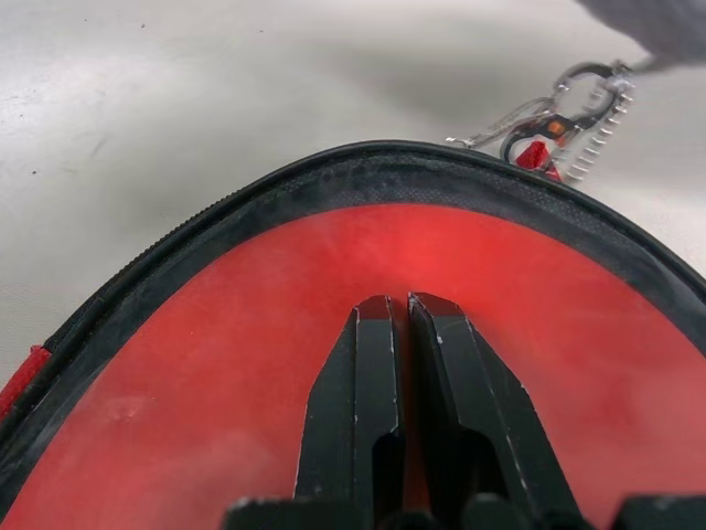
Q: Please report the distance between the lens and the table tennis paddle located at column 277, row 332. Report lengths in metres. Reply in plain English.
A: The range from the camera to the table tennis paddle located at column 277, row 332 is 0.103 metres.
Q: Find the distance between point column 413, row 219 and the camera. Report lengths in metres. Reply in plain English.
A: Seen from the camera, point column 413, row 219 lies at a depth of 0.121 metres.
Q: Tell me the distance from the camera to point column 339, row 437. Report lengths in metres. Reply in plain English.
A: Point column 339, row 437 has a depth from the camera of 0.060 metres.
Q: So how far away from us is point column 238, row 116 in this picture? Report lengths in metres. Reply in plain English.
A: The distance from the camera to point column 238, row 116 comes out to 0.171 metres.
Q: Which one is more in the foreground, point column 258, row 233 or point column 102, row 156? Reply in plain English.
A: Of point column 258, row 233 and point column 102, row 156, nearest the camera position is point column 258, row 233.
Q: Compute the norm of the vector from point column 413, row 219 to point column 339, row 437. Report lengths in metres. Reply in plain English.
A: The vector from point column 413, row 219 to point column 339, row 437 has a length of 0.074 metres.
Q: Report the depth value at point column 252, row 454. Report lengths in metres. Reply in plain English.
A: Point column 252, row 454 appears at a camera distance of 0.091 metres.
